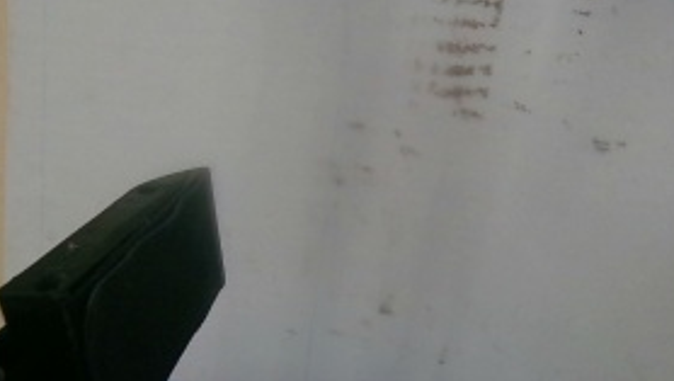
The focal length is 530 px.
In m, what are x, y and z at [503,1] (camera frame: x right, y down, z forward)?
(0.081, -0.093, 0.247)

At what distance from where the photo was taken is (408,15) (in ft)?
0.858

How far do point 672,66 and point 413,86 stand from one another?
12.6cm

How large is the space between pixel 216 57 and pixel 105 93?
7.3 cm

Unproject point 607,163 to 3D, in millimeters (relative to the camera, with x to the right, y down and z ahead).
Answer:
(134, -13, 247)

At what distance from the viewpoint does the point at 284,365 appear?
0.318 meters

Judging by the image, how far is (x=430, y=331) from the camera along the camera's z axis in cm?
28.9

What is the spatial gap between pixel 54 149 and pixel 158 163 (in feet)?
0.225

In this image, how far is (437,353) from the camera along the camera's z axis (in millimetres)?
290

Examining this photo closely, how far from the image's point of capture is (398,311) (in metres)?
0.292

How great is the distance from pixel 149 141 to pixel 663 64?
0.909ft

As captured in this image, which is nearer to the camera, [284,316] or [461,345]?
[461,345]

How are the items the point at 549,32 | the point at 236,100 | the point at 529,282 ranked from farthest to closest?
the point at 236,100 > the point at 529,282 > the point at 549,32

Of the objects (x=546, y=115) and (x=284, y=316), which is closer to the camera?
(x=546, y=115)

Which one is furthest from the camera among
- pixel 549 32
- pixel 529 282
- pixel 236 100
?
pixel 236 100

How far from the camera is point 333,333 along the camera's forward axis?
0.306 m

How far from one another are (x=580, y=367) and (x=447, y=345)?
0.072m

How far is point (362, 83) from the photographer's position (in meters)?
0.275

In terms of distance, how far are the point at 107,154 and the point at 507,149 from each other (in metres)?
0.229

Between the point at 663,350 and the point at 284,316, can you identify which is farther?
the point at 284,316

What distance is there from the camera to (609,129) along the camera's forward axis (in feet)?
0.799

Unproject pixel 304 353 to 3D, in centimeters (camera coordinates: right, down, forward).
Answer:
(-1.8, 9.4, 31.3)

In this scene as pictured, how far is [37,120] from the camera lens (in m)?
0.335
